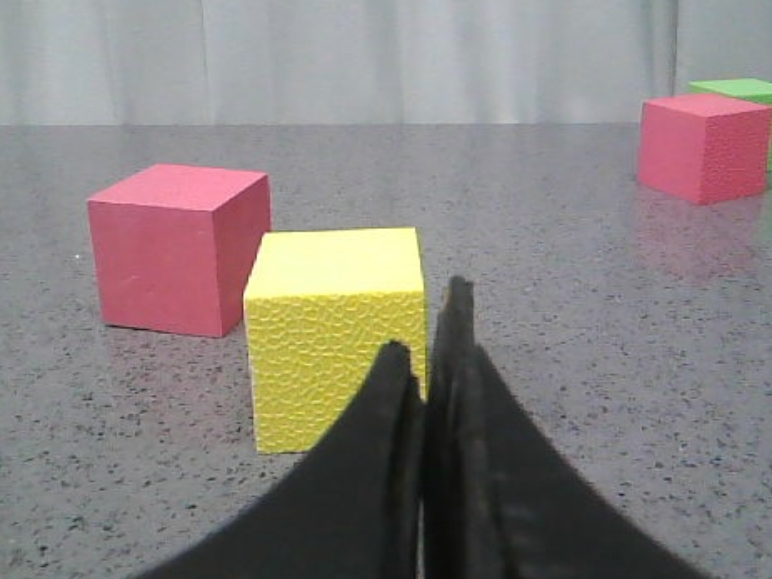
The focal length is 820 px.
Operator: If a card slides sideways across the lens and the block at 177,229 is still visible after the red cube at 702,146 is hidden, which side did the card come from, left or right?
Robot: Right.
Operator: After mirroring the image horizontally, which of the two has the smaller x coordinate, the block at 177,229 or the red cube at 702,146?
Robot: The red cube.
